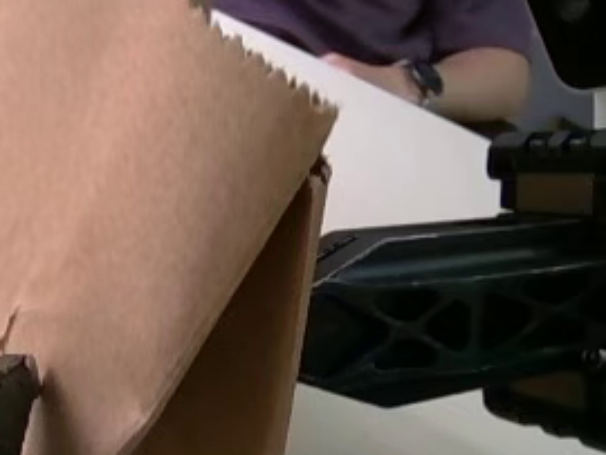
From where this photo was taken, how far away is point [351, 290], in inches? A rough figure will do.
5 inches
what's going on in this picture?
a brown paper bag is up close to the camera next to a black robot gripper, with a person in a purple top sitting at a white table behind.
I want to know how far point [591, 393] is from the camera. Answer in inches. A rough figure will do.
6 inches
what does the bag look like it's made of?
it looks like it's made of brown paper.
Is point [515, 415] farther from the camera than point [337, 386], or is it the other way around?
Point [515, 415]
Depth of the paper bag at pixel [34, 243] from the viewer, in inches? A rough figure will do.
4 inches
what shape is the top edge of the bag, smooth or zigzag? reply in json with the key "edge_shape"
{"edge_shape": "zigzag"}
